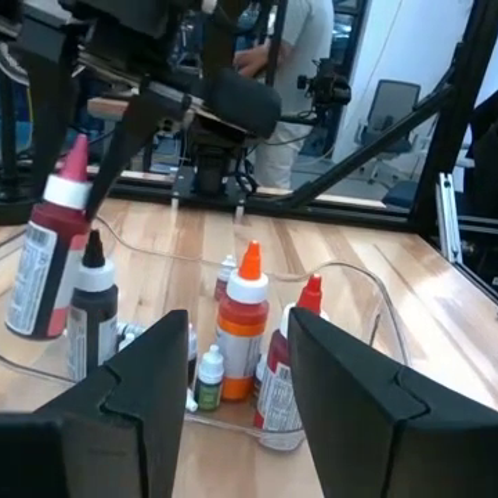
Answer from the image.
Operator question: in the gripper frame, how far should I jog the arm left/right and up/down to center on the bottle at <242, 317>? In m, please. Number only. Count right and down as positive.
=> 0.017, 0.091
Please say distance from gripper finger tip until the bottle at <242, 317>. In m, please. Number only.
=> 0.200
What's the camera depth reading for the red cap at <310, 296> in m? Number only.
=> 0.269
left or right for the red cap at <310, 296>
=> right
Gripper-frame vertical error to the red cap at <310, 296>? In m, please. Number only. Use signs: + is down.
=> 0.060
